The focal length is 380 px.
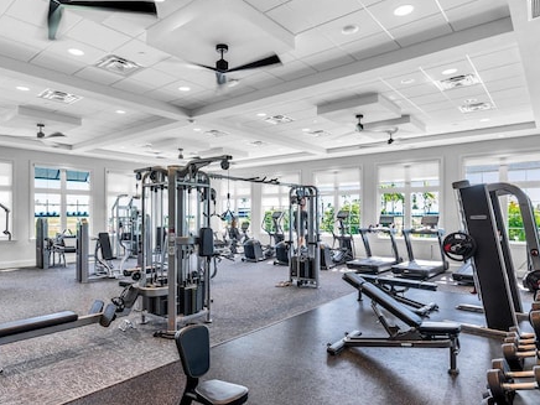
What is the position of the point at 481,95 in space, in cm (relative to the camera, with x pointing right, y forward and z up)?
(333, 620, 168)

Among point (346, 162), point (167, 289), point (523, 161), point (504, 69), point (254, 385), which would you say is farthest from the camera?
point (346, 162)

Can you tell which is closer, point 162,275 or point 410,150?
point 162,275

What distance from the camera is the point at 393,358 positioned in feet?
11.5

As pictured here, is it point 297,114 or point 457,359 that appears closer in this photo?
point 457,359

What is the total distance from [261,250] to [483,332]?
6.94 m

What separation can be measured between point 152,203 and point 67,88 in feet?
6.84

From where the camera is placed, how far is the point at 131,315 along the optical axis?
487cm

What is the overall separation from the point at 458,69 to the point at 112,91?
4.88 meters

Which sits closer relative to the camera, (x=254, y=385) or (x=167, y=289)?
(x=254, y=385)

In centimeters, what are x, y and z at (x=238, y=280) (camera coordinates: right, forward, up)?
(-65, 754, -159)

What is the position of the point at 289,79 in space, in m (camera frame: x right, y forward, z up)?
(0.26, 5.45, 1.74)

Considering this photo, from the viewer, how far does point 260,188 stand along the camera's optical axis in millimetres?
13360

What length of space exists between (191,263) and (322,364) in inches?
79.3

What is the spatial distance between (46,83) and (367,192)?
27.2 feet

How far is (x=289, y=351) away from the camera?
11.9ft

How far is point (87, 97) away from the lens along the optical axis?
5.65 m

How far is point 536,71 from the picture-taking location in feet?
15.2

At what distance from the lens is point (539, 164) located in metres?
8.50

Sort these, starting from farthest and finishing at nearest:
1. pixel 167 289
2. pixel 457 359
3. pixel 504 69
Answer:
1. pixel 504 69
2. pixel 167 289
3. pixel 457 359

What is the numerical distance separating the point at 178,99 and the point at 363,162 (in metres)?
6.24

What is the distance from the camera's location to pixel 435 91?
19.5 feet

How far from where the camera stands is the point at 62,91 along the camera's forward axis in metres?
5.35
